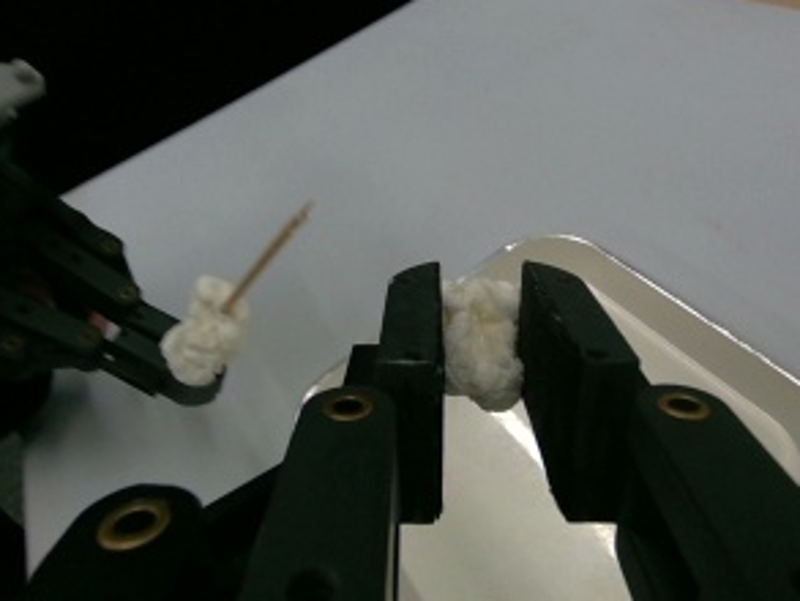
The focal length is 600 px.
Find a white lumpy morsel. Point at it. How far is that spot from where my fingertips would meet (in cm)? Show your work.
Where the fingertips would meet: pixel (477, 307), depth ≈ 11.2 cm
White lumpy morsel: pixel (203, 340), depth ≈ 18.4 cm
Forward = object depth - fingertip depth = 18.4 - 11.2 = 7.2 cm
Right of the fingertips ≈ -7.9 cm
Down from the fingertips ≈ 1.4 cm
Total distance = √(forward² + right² + down²) = √(7.2² + (-7.9)² + 1.4²) = 10.8 cm
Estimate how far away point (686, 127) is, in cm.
31.1
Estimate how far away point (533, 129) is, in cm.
34.7
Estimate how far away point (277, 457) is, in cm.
24.5
